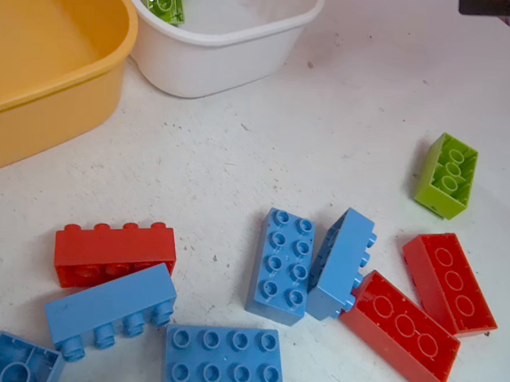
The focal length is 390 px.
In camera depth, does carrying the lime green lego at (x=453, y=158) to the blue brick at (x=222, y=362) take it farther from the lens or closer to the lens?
closer
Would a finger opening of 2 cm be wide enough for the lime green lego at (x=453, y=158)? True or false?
false
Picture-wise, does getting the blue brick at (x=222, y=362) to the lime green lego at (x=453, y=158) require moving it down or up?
up
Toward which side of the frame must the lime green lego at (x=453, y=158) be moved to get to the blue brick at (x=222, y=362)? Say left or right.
left
